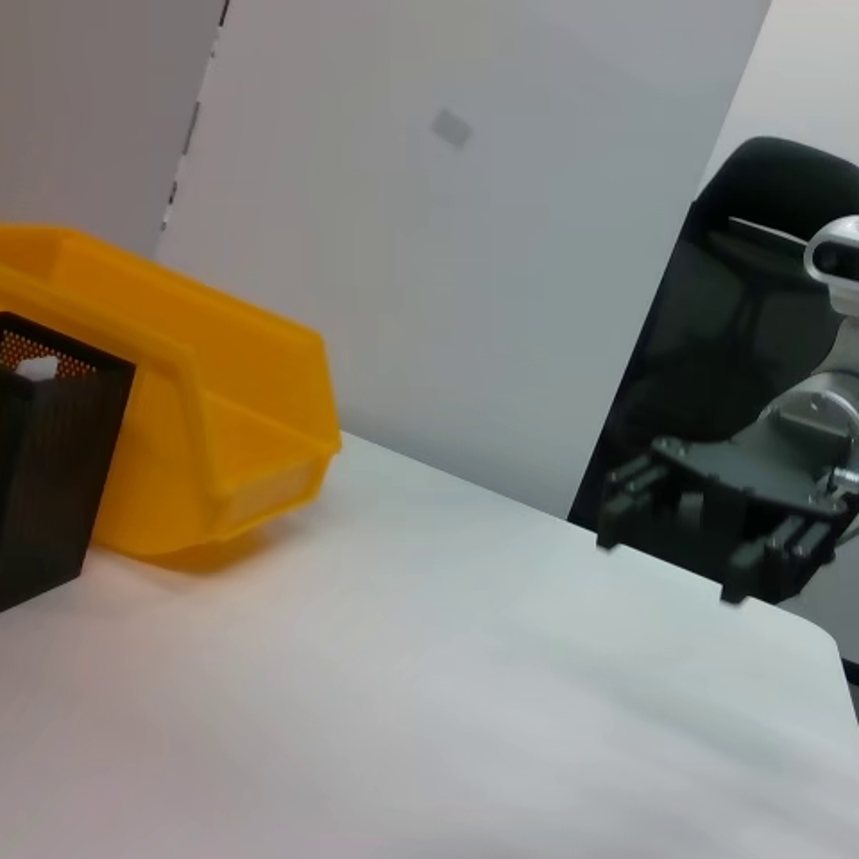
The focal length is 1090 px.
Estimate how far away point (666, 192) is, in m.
0.870
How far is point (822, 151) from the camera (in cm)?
229.8
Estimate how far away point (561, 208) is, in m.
0.876
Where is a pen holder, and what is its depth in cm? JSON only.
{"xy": [45, 430], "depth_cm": 45.2}
